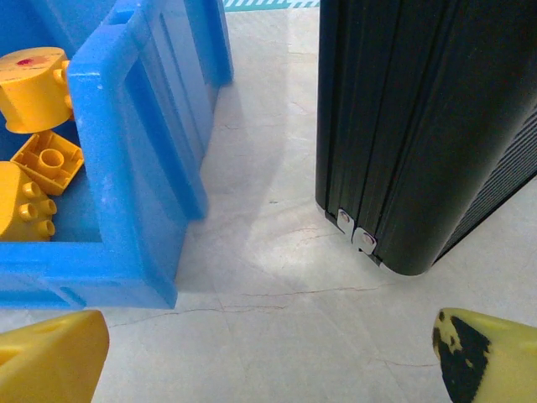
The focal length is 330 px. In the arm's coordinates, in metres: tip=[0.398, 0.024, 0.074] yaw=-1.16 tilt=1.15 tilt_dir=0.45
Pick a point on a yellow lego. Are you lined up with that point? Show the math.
Yellow lego: pixel (49, 159)
Going straight down, the gripper lands at: (280, 376)
Gap right in the image ≈ -0.142 m
Gap up in the image ≈ 0.121 m
Image right, in the arm's axes = (cos(yaw), sin(yaw)) = (cos(-1.16), sin(-1.16)) = (0.399, -0.917)
Image up, in the arm's axes = (-sin(yaw), cos(yaw)) = (0.917, 0.399)
Move = gap right * image right + gap up * image up = -0.142 * (0.399, -0.917) + 0.121 * (0.917, 0.399) = (0.054, 0.178) m
New position = tip + move = (0.398, 0.024) + (0.054, 0.178) = (0.452, 0.202) m
Distance to move = sqrt(0.054^2 + 0.178^2) = 0.186 m
Lined up (within 0.02 m)? 0.186 >= 0.02, so no
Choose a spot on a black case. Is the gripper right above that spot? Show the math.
Black case: pixel (428, 81)
Going straight down, the gripper lands at: (280, 376)
Gap right in the image ≈ 0.043 m
Gap up in the image ≈ 0.042 m
Image right, in the arm's axes = (cos(yaw), sin(yaw)) = (cos(-1.16), sin(-1.16)) = (0.399, -0.917)
Image up, in the arm's axes = (-sin(yaw), cos(yaw)) = (0.917, 0.399)
Move = gap right * image right + gap up * image up = 0.043 * (0.399, -0.917) + 0.042 * (0.917, 0.399) = (0.056, -0.023) m
New position = tip + move = (0.398, 0.024) + (0.056, -0.023) = (0.454, 0.001) m
Distance to move = sqrt(0.056^2 + (-0.023)^2) = 0.061 m
Lined up (within 0.02 m)? 0.061 >= 0.02, so no
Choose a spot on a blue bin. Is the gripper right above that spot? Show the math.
Blue bin: pixel (149, 66)
Going straight down, the gripper lands at: (280, 376)
Gap right in the image ≈ -0.039 m
Gap up in the image ≈ 0.080 m
Image right, in the arm's axes = (cos(yaw), sin(yaw)) = (cos(-1.16), sin(-1.16)) = (0.399, -0.917)
Image up, in the arm's axes = (-sin(yaw), cos(yaw)) = (0.917, 0.399)
Move = gap right * image right + gap up * image up = -0.039 * (0.399, -0.917) + 0.080 * (0.917, 0.399) = (0.058, 0.068) m
New position = tip + move = (0.398, 0.024) + (0.058, 0.068) = (0.456, 0.092) m
Distance to move = sqrt(0.058^2 + 0.068^2) = 0.089 m
Lined up (within 0.02 m)? 0.089 >= 0.02, so no
